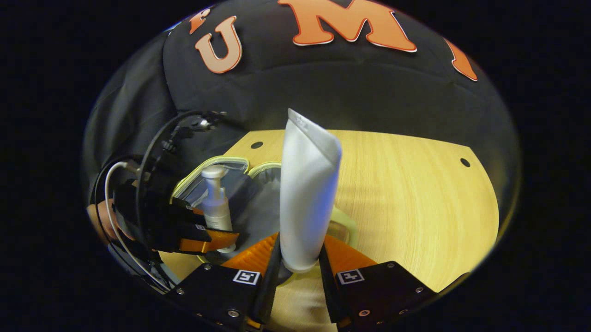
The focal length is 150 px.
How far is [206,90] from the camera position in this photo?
1.529ft

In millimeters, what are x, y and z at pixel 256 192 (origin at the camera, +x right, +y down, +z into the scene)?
(-98, 62, 345)

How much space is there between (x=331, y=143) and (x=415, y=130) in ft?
1.739

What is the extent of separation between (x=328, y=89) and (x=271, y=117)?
0.855ft

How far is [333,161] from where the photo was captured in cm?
7.0

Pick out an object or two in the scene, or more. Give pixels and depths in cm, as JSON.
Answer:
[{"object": "white tube", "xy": [307, 184], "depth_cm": 7.8}]

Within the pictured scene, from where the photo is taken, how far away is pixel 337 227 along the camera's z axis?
258mm

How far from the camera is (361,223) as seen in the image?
255mm

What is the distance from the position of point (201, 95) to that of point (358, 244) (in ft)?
2.705

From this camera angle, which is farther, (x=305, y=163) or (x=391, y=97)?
(x=391, y=97)

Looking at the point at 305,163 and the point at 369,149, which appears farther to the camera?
the point at 369,149

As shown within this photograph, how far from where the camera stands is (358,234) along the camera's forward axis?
0.780 feet

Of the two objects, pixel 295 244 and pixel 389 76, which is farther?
pixel 389 76

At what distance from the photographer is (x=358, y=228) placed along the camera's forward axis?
0.814 ft

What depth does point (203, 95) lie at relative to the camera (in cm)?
49.2

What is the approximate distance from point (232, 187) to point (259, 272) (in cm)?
26.3

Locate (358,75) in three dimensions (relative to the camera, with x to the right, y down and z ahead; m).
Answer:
(0.178, -0.306, 0.309)

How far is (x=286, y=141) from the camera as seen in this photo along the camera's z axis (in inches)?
3.49
